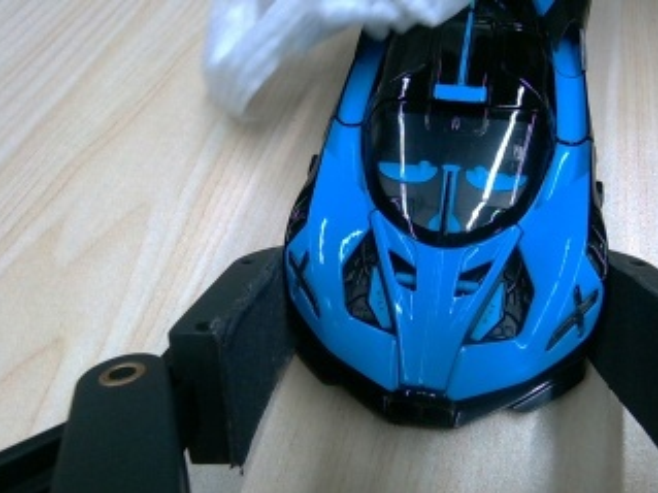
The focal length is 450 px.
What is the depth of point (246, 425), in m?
0.068
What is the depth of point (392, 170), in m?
0.091
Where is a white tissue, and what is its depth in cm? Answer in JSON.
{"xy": [262, 31], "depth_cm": 10.9}
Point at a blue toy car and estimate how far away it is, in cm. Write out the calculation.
Location: (446, 250)
Opposite edges: (429, 30), (457, 423)
Apparent span = sqrt((457 - 429)**2 + (423 - 30)**2) = 394 px
Real span ~ 8.1 cm
Distance from the camera = focal length * real span / apparent span = 450 * 8.1 / 394 = 9.3 cm
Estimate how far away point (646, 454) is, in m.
0.093
